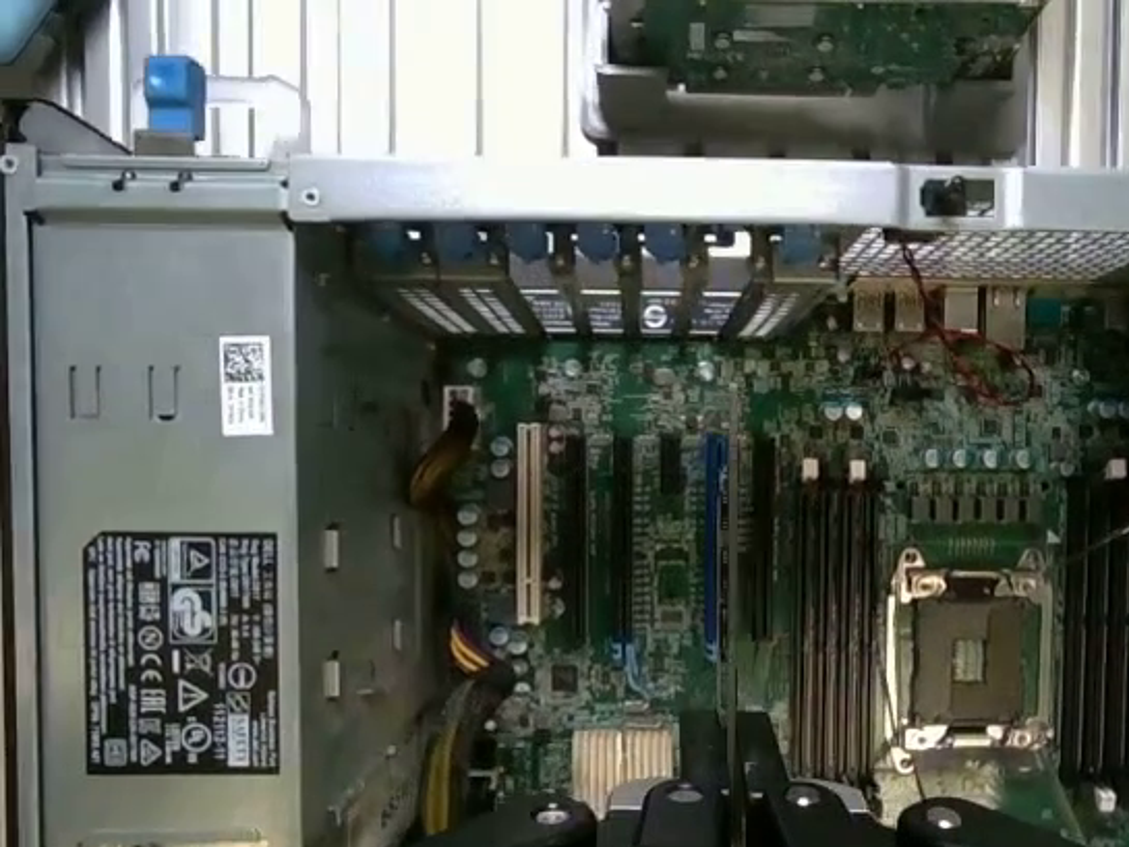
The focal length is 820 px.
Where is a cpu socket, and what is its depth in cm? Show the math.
Location: (968, 632)
Opposite edges: (968, 745), (971, 567)
Size in pixels = sqrt((971 - 968)^2 + (745 - 567)^2) = 178 px
Real size: about 8.1 cm
Depth = focal length * real size / size in pixels = 820 * 8.1 / 178 = 37.3 cm
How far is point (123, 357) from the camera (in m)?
0.209
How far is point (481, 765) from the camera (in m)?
0.360
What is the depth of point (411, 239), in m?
0.244
